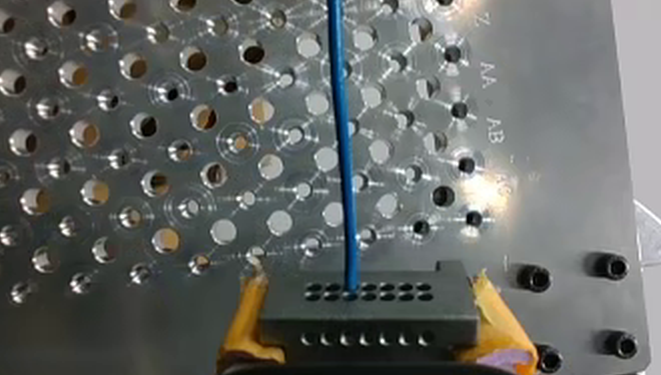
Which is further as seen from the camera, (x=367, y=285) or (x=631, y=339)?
(x=631, y=339)

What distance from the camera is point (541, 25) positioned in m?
0.22

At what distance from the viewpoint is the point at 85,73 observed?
21.1cm

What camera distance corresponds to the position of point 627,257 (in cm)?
22.3

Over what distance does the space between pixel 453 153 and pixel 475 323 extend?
0.12 meters

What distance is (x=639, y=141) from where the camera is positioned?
23.7 cm

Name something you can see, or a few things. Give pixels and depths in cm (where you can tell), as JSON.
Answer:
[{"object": "blue cable", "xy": [339, 107]}, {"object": "rigid black connector", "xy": [367, 309], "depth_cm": 11.3}]

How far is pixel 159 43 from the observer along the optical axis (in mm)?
212

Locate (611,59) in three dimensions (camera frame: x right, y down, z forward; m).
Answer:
(0.104, -0.047, 0.221)

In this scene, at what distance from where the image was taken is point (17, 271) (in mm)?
211

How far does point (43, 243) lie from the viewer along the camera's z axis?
21.1cm

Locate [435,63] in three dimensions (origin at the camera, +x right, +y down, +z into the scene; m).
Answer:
(0.038, -0.045, 0.218)

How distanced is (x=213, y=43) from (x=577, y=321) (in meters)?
0.17

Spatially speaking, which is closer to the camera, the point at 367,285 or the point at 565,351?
the point at 367,285

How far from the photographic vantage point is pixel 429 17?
217 millimetres

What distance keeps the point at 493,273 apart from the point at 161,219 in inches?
4.79

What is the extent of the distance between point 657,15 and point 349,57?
12.3 centimetres
